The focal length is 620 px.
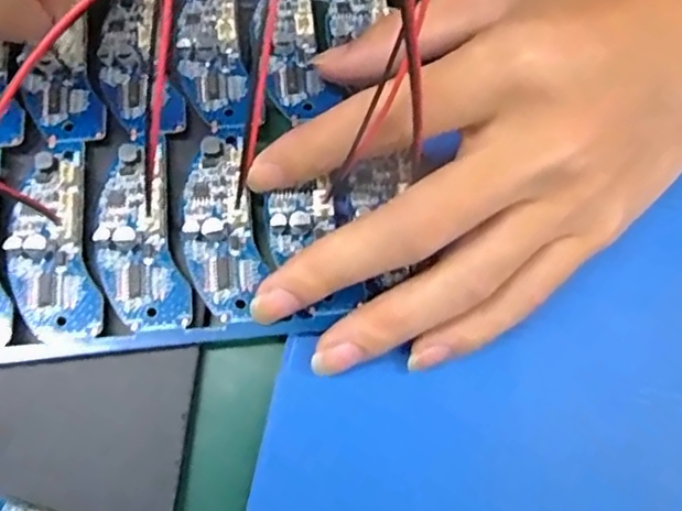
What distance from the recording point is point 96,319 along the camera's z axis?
18.2cm

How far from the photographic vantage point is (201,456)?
180 millimetres

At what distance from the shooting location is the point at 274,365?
0.620 feet

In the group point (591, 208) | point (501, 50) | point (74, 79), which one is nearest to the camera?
point (501, 50)

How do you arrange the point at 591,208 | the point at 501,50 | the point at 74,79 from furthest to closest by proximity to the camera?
the point at 74,79 → the point at 591,208 → the point at 501,50

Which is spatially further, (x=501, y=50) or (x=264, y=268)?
(x=264, y=268)

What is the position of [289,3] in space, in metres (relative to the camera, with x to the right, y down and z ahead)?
(-0.018, -0.088, 0.215)

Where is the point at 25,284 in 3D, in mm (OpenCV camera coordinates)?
(-95, 9, 185)

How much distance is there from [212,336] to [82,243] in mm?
50

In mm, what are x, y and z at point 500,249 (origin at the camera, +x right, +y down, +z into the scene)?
(43, -2, 168)

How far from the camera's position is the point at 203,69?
20.7 cm

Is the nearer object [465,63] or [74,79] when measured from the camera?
[465,63]

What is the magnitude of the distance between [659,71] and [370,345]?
0.109 m

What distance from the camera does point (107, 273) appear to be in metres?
0.186

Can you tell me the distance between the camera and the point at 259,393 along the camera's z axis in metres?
0.186

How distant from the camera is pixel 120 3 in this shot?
0.214 metres

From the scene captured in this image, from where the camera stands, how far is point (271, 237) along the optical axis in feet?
0.627

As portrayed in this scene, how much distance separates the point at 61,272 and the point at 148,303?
0.094 ft

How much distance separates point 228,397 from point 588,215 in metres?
0.118

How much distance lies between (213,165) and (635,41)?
0.126m

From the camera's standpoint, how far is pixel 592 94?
0.157 metres

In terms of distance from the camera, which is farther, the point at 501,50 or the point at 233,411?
the point at 233,411

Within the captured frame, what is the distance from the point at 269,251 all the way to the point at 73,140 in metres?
0.075
